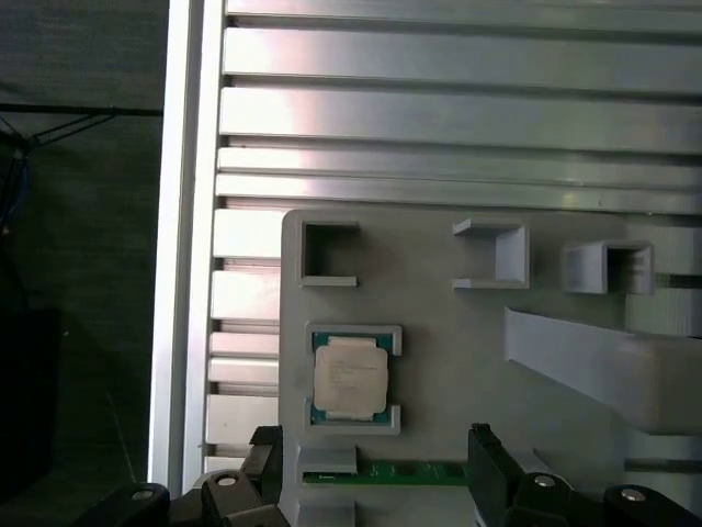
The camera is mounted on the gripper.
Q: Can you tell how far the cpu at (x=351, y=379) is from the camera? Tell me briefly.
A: The estimated depth of the cpu at (x=351, y=379) from the camera is 25.6 centimeters.
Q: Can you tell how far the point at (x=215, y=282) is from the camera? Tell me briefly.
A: The estimated depth of the point at (x=215, y=282) from the camera is 28.1 centimeters.
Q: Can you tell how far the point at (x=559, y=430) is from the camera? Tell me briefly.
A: The estimated depth of the point at (x=559, y=430) from the camera is 27.1 centimeters.
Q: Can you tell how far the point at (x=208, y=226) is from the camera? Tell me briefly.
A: The estimated depth of the point at (x=208, y=226) from the camera is 28.1 centimeters.
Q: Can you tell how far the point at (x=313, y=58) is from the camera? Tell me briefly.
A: The estimated depth of the point at (x=313, y=58) from the camera is 28.3 centimeters.
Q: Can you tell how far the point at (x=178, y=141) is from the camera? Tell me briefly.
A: The estimated depth of the point at (x=178, y=141) from the camera is 28.2 centimeters.
